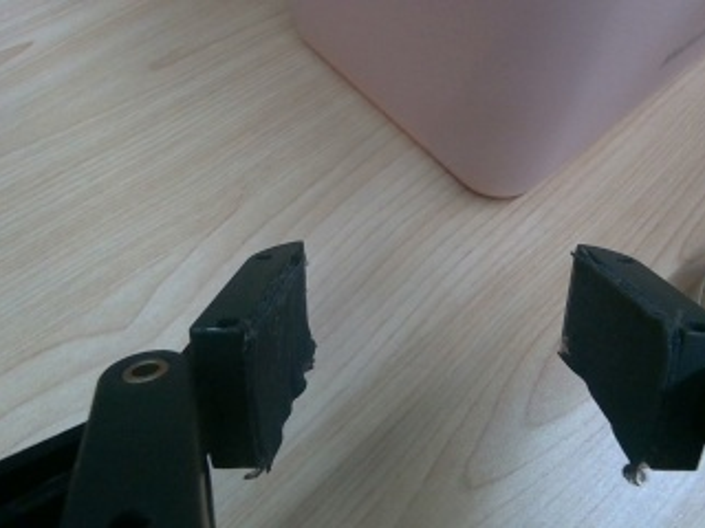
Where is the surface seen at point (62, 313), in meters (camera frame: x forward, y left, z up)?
(0.182, 0.104, -0.018)

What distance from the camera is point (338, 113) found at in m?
0.215

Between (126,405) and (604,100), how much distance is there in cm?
16.6

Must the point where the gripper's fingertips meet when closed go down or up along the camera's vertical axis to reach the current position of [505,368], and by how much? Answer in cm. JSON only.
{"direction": "down", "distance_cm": 2.8}

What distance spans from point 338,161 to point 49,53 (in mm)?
156

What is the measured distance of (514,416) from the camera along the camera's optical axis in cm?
15.3

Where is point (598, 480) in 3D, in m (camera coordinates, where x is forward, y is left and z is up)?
(0.142, -0.077, -0.068)

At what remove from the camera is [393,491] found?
0.480 ft

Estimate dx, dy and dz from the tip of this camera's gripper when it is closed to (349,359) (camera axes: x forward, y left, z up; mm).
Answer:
(54, 20, -25)

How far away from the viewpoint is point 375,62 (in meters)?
0.190

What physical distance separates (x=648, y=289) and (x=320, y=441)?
0.111 meters

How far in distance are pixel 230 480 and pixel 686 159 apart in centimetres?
21.7

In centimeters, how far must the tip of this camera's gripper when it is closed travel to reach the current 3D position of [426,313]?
6.0

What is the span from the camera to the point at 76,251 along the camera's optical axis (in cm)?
19.3

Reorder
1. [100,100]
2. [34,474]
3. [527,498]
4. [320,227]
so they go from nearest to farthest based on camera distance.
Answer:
[34,474]
[527,498]
[320,227]
[100,100]

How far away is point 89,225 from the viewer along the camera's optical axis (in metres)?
0.198

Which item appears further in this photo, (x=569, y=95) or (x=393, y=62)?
(x=393, y=62)

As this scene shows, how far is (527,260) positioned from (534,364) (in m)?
0.040

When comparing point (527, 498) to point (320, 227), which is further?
point (320, 227)

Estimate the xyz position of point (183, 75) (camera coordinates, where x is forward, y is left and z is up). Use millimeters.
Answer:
(231, 78, 88)

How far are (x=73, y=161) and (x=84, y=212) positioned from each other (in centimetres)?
2.7

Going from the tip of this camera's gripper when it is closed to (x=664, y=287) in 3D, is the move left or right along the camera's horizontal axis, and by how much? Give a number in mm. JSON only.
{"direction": "right", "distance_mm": 35}

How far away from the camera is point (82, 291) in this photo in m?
0.185

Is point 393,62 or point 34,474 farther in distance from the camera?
point 393,62

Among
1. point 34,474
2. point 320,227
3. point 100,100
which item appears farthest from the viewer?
point 100,100

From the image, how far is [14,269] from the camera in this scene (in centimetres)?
19.2

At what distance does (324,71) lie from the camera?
0.743 feet
